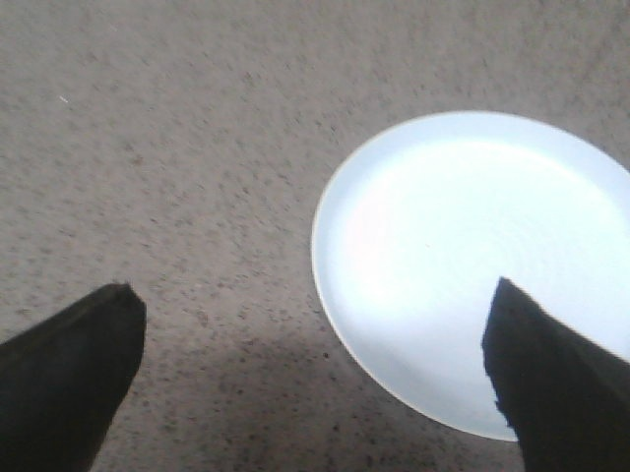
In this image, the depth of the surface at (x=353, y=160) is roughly 279 mm.
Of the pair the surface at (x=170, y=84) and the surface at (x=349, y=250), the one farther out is the surface at (x=170, y=84).
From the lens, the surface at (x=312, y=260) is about 243 mm away.
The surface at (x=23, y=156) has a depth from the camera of 310 mm.
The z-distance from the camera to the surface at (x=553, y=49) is 353 mm.
